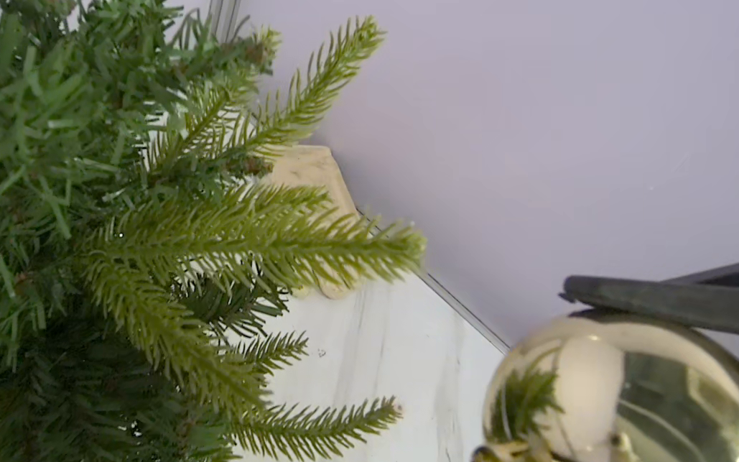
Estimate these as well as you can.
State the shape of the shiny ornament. It is round, like a ball.
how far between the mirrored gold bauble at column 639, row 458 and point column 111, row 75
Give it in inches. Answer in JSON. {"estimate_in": 5.8}
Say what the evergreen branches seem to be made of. They seem to be made of plastic.
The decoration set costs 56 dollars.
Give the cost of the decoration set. The decoration set costs 56 dollars.
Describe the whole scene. Green artificial evergreen branches fill the left side, in front of a pale wall and a whitish surface with grey streaks. At the lower right, a shiny gold bauble sits beside a dark gripper jaw. A beige object is partly hidden behind the branches.
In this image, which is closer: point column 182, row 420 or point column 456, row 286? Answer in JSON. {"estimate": "point column 182, row 420"}
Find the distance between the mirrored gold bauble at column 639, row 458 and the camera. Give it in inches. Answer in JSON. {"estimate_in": 4.0}
